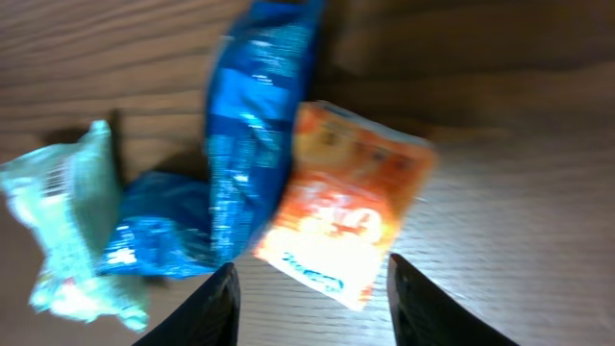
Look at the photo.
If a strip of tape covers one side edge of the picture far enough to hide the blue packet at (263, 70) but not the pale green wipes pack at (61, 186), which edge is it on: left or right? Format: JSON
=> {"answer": "right"}
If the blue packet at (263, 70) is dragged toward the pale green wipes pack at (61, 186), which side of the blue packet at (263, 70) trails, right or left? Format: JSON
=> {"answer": "right"}
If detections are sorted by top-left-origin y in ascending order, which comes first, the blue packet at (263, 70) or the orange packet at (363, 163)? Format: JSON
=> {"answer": "the blue packet"}
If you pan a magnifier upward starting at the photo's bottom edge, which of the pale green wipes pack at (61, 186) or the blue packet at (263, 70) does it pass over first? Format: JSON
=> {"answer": "the pale green wipes pack"}
